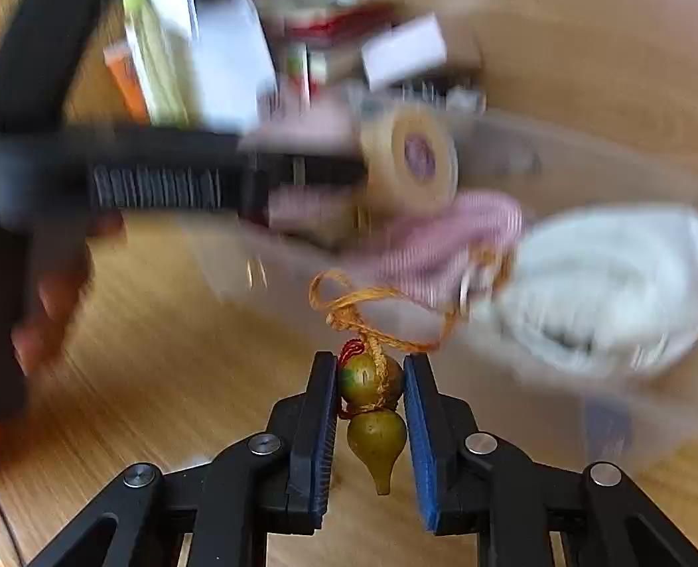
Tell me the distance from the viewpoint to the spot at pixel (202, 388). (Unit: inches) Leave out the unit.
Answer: 8.0
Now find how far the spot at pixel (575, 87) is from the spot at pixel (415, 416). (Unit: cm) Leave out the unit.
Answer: 29.2
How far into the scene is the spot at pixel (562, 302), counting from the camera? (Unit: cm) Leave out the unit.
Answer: 12.9
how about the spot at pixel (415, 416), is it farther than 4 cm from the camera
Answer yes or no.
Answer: Yes
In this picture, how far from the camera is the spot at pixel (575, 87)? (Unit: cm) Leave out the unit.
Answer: 25.7
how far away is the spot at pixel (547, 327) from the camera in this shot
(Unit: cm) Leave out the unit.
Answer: 12.6
